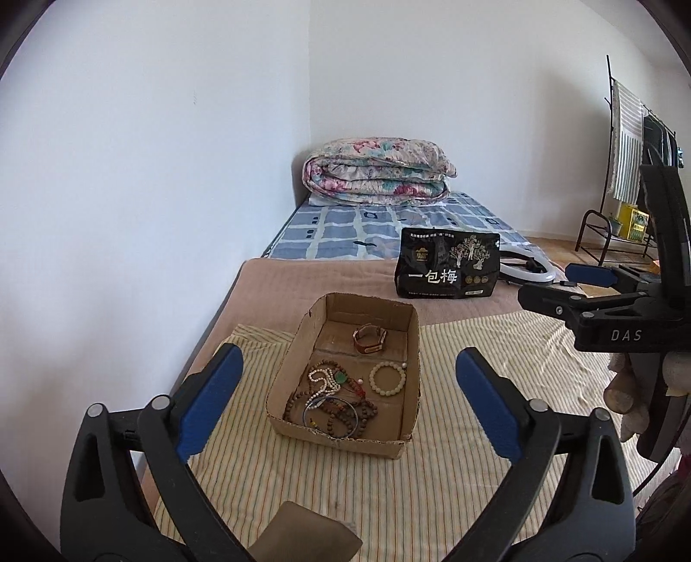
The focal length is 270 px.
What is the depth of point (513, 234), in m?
0.972
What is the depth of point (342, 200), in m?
1.233
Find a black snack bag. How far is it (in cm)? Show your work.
Location: (440, 264)
Edge pixels: (446, 298), (448, 229)
Size in the image = √((448 - 446)² + (298 - 229)²) = 69 px
Real size ≈ 14.9 cm
Distance from the camera = focal length × real size / size in the image = 270 × 14.9 / 69 = 58.3 cm
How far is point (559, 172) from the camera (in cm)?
149.0
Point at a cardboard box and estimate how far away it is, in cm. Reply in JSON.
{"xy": [324, 332], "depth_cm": 45.9}
